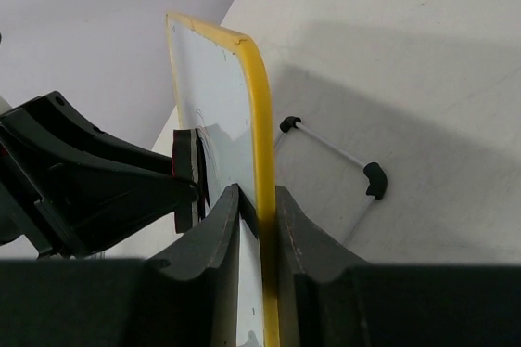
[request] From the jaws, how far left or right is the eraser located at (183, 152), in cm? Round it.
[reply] 5 cm to the left, approximately.
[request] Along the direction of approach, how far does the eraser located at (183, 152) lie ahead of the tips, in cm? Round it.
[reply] 8 cm more.
